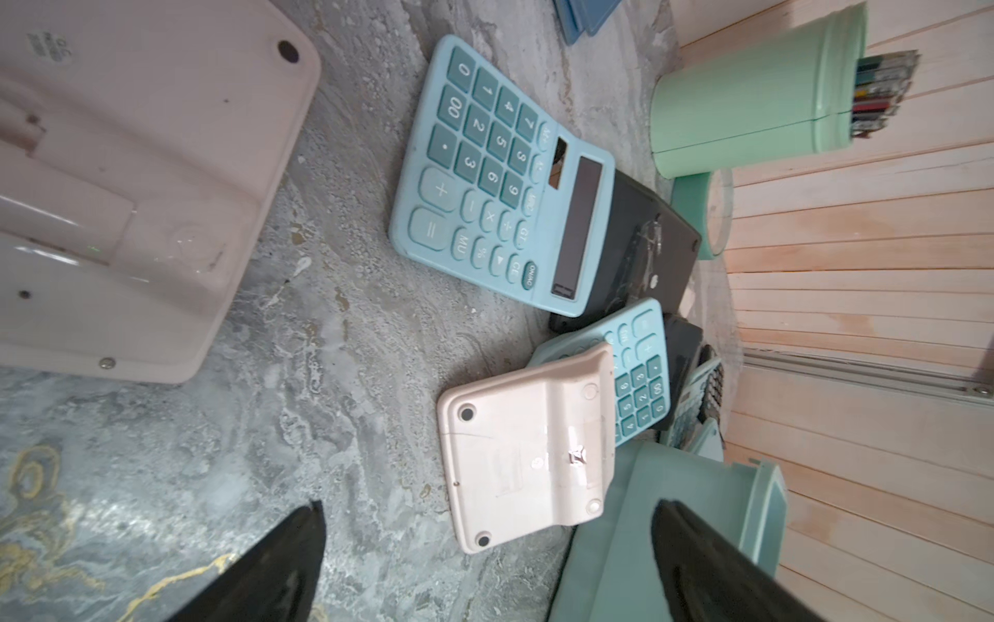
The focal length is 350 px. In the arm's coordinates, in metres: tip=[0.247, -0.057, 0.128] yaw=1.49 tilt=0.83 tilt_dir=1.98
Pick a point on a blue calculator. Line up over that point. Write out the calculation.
Blue calculator: pixel (500, 177)
Spot straight below the gripper: (332, 405)
Gap right in the picture ≈ 0.095 m
Gap up in the picture ≈ 0.115 m
Picture right, in the arm's axes = (cos(yaw), sin(yaw)) = (cos(1.49), sin(1.49)) = (0.081, 0.997)
Picture up, in the arm's axes = (-sin(yaw), cos(yaw)) = (-0.997, 0.081)
Move = gap right × picture right + gap up × picture up = 0.095 × (0.081, 0.997) + 0.115 × (-0.997, 0.081) = (-0.107, 0.104) m
Target = tip + move = (0.247, -0.057) + (-0.107, 0.104) = (0.140, 0.047) m
Length of the move = √((-0.107)² + 0.104²) = 0.149 m
Lined up before the move (within 0.02 m)? 0.149 ≥ 0.02, so no
